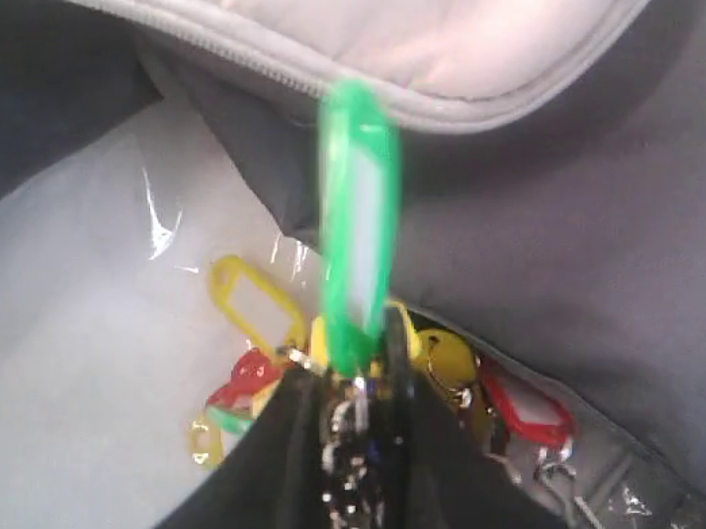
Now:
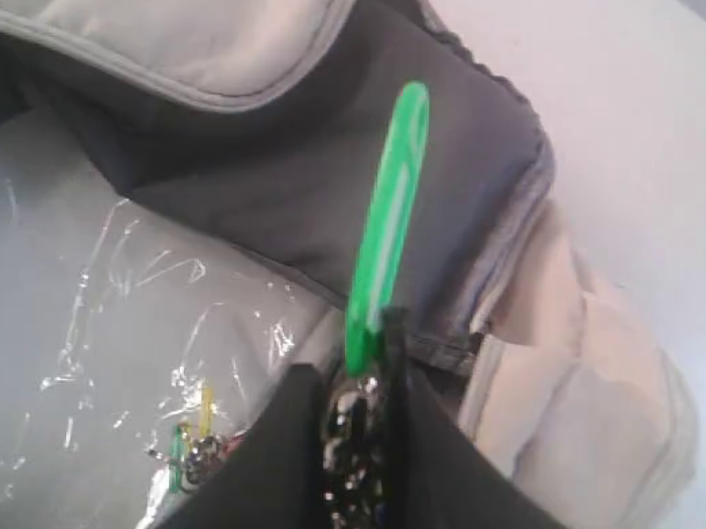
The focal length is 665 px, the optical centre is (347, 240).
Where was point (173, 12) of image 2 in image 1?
out of view
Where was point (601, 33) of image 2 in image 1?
out of view
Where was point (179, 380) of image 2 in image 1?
hidden
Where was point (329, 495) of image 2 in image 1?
moved
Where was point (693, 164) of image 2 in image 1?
out of view
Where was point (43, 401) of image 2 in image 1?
hidden
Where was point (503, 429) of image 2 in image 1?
out of view
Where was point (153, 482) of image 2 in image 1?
out of view
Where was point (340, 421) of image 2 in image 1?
moved
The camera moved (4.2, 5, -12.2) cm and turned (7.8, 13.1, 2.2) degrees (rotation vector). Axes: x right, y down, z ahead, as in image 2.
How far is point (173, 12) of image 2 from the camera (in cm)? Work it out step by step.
In image 1: out of view, so can't triangulate
Depth ≈ 27.7 cm
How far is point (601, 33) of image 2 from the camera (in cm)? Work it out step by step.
In image 1: out of view, so can't triangulate
Depth ≈ 52.8 cm
